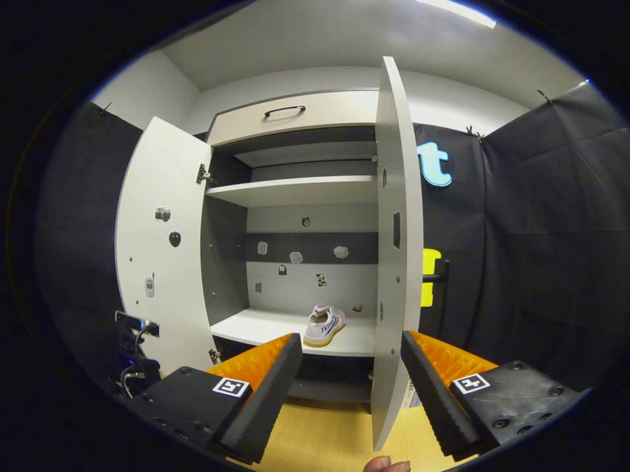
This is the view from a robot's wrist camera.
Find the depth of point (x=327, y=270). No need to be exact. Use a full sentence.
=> The distance between the lens and point (x=327, y=270) is 73 cm.
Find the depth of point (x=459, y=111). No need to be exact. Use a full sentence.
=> The distance between the lens and point (x=459, y=111) is 93 cm.
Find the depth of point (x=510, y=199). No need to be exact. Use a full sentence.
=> The distance between the lens and point (x=510, y=199) is 66 cm.
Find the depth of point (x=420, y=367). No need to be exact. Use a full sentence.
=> The distance between the lens and point (x=420, y=367) is 8 cm.
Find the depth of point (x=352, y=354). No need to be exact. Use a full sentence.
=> The distance between the lens and point (x=352, y=354) is 41 cm.
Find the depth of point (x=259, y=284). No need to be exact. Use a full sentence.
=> The distance between the lens and point (x=259, y=284) is 78 cm.
